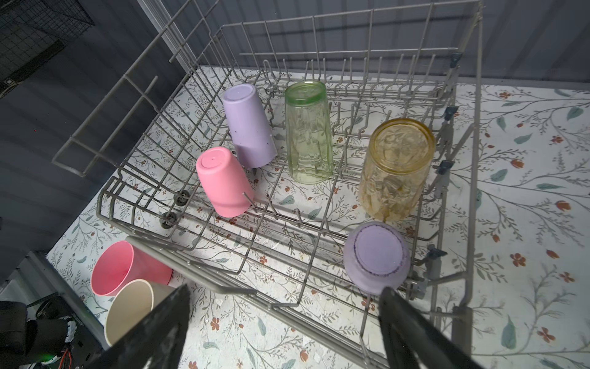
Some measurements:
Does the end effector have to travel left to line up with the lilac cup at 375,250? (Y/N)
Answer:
N.
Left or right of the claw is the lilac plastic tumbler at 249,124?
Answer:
Left.
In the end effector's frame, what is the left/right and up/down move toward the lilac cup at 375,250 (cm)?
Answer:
8.5 cm to the right; 5.5 cm down.
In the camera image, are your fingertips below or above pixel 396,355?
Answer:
Above.
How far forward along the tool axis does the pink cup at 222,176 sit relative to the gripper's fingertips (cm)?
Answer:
22.0 cm.
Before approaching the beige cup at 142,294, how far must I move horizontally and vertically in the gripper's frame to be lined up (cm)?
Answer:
22.8 cm to the left; 20.6 cm down.
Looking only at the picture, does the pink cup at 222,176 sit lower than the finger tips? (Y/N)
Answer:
N.
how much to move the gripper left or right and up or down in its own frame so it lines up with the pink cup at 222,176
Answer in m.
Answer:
0.099 m to the left; 0.045 m down.
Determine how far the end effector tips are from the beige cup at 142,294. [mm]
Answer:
342 mm.
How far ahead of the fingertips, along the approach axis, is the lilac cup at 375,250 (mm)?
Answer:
87 mm.
